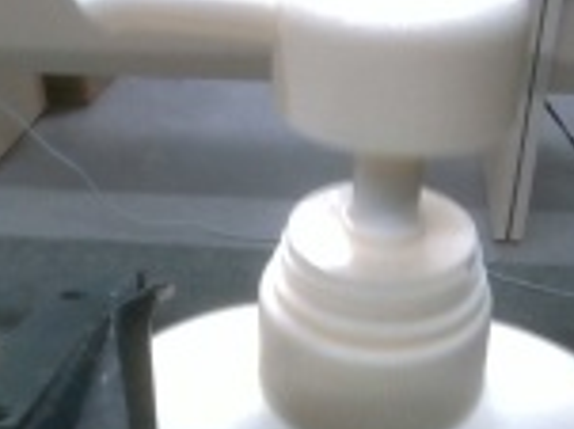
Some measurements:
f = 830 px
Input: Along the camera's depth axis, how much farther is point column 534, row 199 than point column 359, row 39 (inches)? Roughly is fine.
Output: 68 inches.
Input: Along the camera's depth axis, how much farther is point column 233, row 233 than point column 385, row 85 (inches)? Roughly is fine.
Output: 64 inches.
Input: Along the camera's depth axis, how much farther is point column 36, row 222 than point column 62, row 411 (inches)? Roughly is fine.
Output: 66 inches.
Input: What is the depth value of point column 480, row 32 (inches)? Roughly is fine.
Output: 4 inches.
